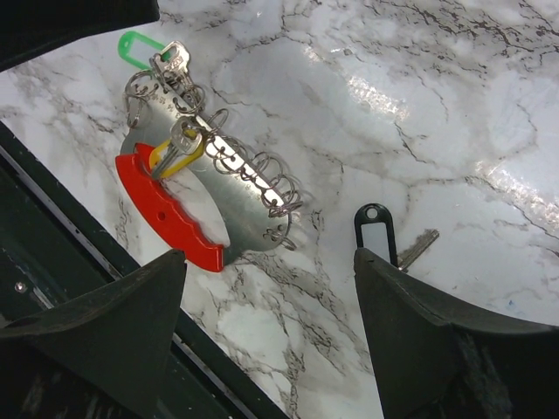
Q1. If a text caption were centered exactly between the red curved tag at (162, 211) and the silver key at (408, 257), on which side of the caption would the red curved tag at (162, 211) be: right or left?
A1. left

Q2. Sweeping your eyes across this photo in one direction, from which side, right or left, should you start so that the red curved tag at (162, 211) is seen before the silver key at (408, 257)?
A2. left

